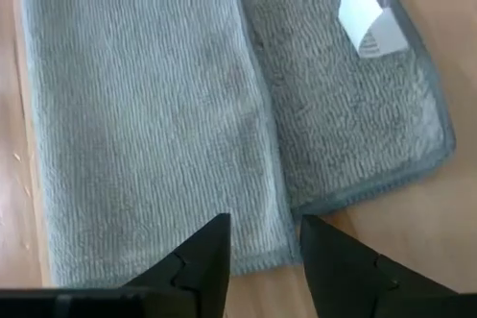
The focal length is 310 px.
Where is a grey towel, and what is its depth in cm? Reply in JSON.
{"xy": [155, 97], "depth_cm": 14.8}
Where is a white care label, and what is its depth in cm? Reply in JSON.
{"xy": [368, 19], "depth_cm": 11.6}
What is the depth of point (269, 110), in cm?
13.6
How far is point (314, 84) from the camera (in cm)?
13.4
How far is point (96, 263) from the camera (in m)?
0.14
